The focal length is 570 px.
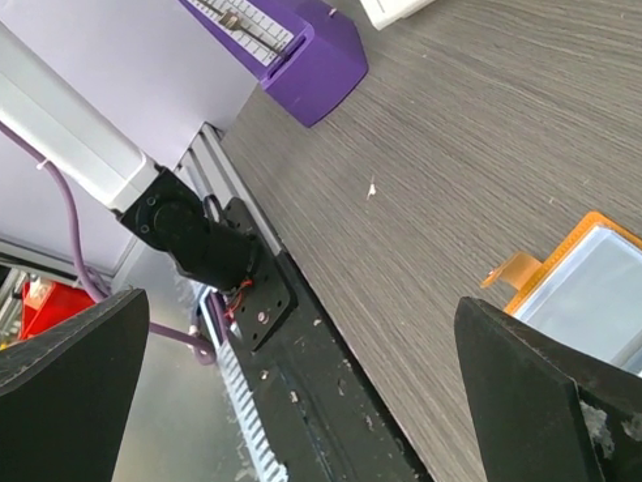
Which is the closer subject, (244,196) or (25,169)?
(244,196)

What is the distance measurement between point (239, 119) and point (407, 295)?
41.6cm

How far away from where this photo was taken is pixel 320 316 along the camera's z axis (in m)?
0.478

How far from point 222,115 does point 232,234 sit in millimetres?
333

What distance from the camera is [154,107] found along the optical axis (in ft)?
2.571

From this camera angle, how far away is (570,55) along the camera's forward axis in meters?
0.380

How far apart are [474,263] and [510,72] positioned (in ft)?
0.482

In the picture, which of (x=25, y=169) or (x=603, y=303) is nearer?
(x=603, y=303)

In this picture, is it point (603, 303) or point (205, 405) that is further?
point (205, 405)

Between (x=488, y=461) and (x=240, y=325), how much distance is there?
0.444 metres

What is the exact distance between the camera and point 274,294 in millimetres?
525

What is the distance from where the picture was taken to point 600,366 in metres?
0.095

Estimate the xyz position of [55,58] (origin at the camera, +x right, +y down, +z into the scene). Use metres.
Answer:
(-0.336, -0.231, 0.702)

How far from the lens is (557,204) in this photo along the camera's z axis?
1.145ft

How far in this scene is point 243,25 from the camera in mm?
519

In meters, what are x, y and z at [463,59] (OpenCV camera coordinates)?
(0.115, -0.146, 0.457)

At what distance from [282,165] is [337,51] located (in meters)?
0.137

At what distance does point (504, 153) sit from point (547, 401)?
0.325 m

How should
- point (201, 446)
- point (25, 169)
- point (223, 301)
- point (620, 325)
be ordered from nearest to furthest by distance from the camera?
1. point (620, 325)
2. point (201, 446)
3. point (223, 301)
4. point (25, 169)

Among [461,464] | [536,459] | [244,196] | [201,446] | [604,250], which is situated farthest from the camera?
[244,196]

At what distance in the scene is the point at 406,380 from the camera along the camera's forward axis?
0.388 metres

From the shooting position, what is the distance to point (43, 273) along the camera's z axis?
2.697 ft

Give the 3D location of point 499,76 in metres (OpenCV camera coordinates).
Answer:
(0.132, -0.122, 0.422)
